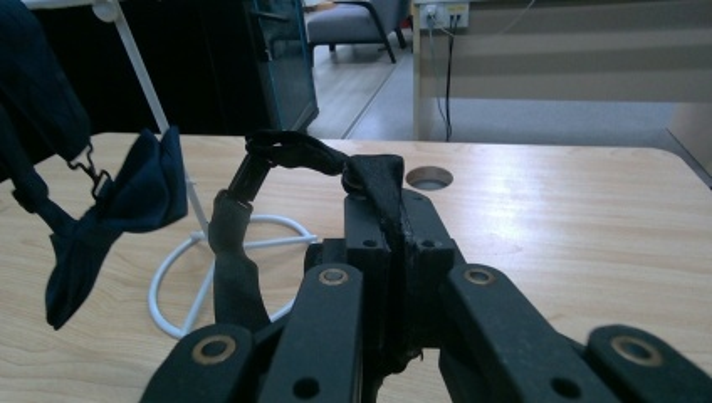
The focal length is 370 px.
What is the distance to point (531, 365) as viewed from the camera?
0.164 ft

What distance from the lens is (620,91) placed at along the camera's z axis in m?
1.26

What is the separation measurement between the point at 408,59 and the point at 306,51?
1443 mm

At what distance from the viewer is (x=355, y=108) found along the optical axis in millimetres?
2288

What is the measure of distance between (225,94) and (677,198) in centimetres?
135.8

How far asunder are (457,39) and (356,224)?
4.534 ft

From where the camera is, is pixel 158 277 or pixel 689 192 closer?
pixel 158 277

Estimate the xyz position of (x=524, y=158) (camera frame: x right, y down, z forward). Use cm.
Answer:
(18.8, -4.7, 40.4)

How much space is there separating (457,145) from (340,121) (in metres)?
1.76

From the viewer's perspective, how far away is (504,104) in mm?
2125

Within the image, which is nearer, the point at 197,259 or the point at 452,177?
the point at 197,259

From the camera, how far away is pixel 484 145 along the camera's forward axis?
0.44m

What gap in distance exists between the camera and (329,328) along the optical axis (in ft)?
0.19

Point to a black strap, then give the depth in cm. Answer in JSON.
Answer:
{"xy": [289, 155], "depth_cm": 14.1}

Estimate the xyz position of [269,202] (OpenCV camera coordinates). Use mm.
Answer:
(-89, 1, 379)

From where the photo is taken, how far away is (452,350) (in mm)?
73

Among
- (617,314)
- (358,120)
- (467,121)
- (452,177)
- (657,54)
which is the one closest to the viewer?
(617,314)

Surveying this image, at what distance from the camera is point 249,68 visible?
139.9 cm
